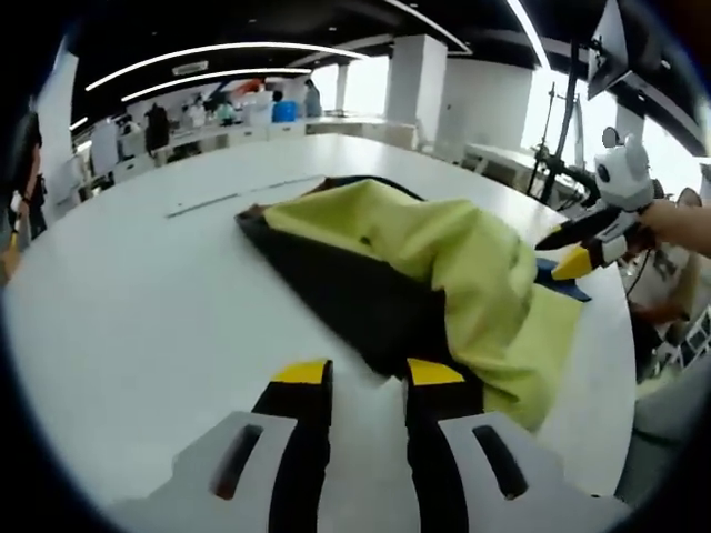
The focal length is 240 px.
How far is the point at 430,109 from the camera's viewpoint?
335.0 centimetres

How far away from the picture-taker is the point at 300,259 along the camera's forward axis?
0.18 metres

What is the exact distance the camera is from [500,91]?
2780mm

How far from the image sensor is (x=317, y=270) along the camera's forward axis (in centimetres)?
17.5

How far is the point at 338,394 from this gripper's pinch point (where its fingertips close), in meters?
0.03

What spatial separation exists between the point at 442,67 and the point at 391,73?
3.110 ft

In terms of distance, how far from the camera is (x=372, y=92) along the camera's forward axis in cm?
407.1

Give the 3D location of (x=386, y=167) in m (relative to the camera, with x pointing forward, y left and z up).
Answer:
(0.506, -0.047, 0.217)

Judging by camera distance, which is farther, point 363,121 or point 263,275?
point 363,121

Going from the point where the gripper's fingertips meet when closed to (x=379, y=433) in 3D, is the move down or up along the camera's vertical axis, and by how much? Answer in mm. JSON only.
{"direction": "down", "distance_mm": 38}

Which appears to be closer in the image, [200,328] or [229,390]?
[229,390]

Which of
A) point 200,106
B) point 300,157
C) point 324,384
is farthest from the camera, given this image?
point 200,106

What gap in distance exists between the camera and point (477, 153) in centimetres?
181.2

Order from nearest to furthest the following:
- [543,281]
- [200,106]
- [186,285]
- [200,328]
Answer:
[200,328], [186,285], [543,281], [200,106]

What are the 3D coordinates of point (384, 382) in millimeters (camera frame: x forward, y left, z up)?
(124, -11, -70)

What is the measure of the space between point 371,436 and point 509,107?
180.94 inches

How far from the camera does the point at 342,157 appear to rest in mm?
565

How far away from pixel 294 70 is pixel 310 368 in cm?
676.9

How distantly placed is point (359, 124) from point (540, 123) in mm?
3070

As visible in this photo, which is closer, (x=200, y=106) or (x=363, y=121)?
(x=363, y=121)

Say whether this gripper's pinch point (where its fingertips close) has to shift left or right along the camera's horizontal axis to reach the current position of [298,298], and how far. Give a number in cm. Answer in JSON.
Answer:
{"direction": "left", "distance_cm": 4.9}

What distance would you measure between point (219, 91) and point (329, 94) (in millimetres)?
2720

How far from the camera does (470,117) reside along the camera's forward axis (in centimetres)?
337.6

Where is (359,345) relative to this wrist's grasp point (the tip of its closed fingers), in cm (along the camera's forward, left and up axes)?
(1.4, 0.1, 0.0)

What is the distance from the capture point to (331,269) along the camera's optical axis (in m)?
0.17

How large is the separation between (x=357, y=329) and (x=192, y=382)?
0.11 metres

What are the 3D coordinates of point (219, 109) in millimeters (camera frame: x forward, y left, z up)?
(3540, 3139, 3295)
